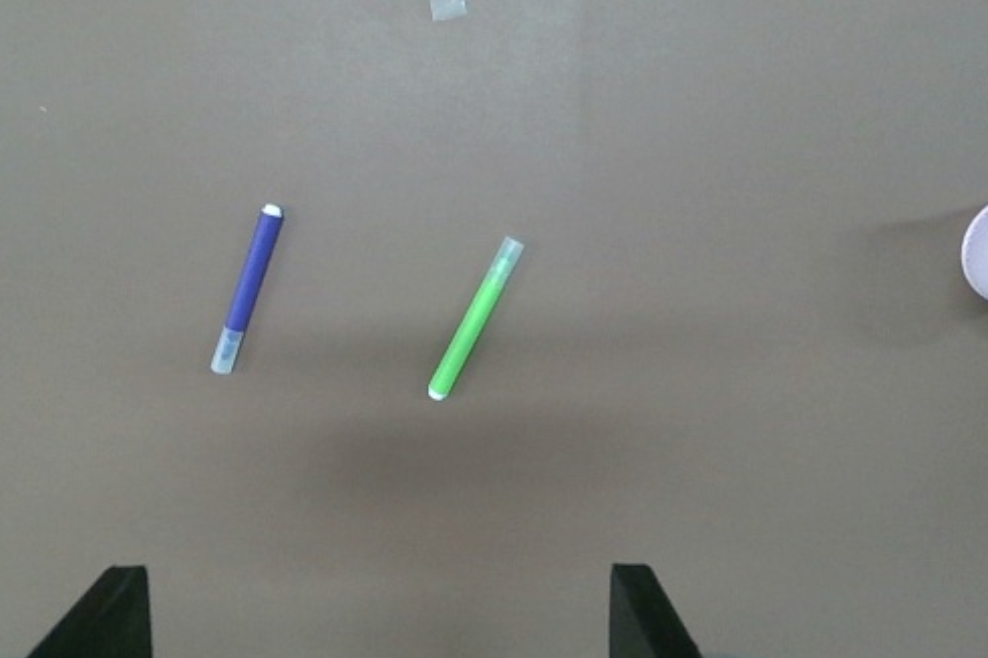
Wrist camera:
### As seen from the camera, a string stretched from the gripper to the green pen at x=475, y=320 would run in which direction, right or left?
right

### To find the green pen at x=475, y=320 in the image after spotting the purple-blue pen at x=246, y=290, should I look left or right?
right

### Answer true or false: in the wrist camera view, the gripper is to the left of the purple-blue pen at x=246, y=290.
false

